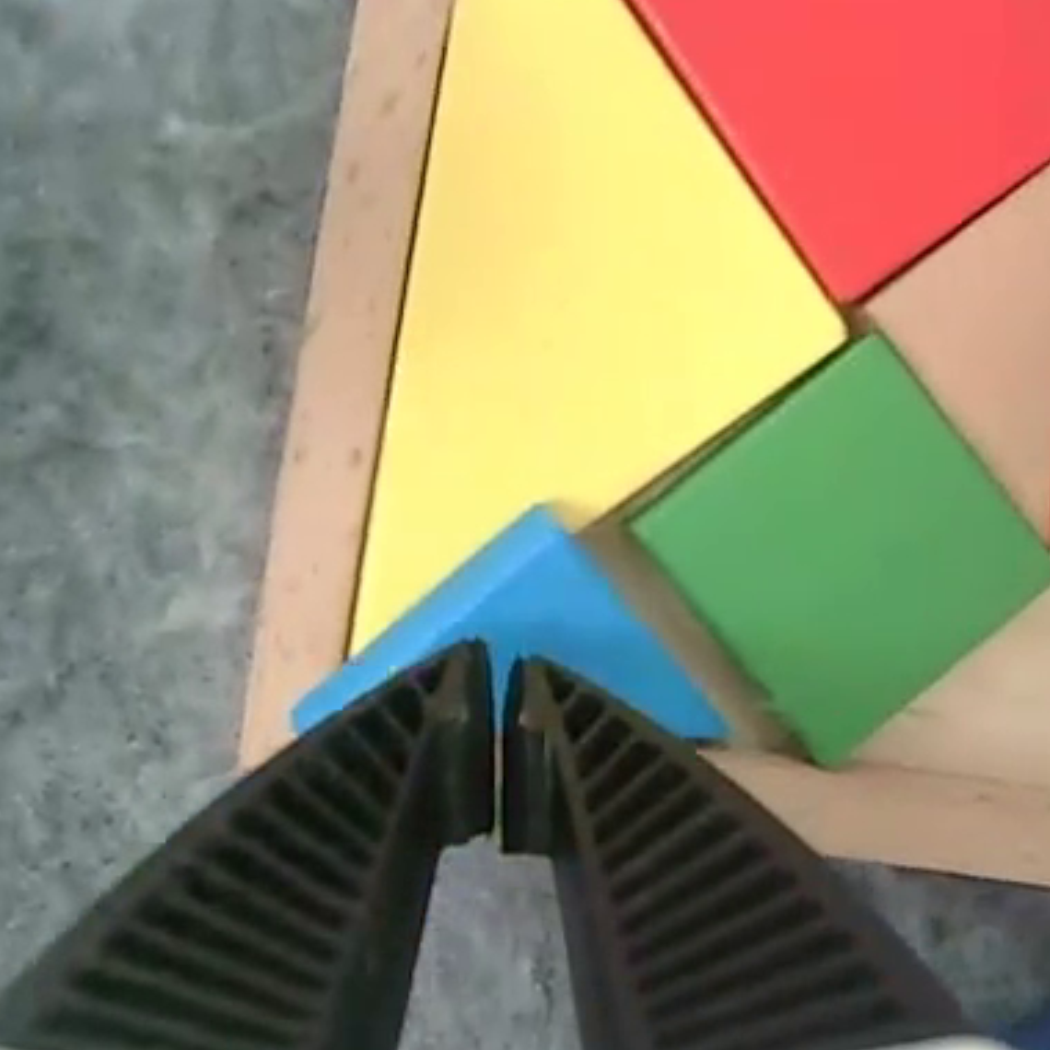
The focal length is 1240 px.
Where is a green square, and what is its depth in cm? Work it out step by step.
Position in the image: (838, 542)
Edges: (747, 421), (941, 672)
Size in the image = sqrt((941 - 747)**2 + (672 - 421)**2) = 317 px
Physical size ~ 3.7 cm
Distance = focal length * physical size / size in the image = 1240 * 3.7 / 317 = 14.5 cm
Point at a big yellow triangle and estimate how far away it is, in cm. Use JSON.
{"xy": [567, 299], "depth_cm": 14.2}
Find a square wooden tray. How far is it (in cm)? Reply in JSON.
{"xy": [327, 377], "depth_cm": 13.9}
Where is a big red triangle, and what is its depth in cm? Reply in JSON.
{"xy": [896, 51], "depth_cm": 14.5}
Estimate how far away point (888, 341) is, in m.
0.146
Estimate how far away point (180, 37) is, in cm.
14.6
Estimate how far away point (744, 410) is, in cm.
14.4
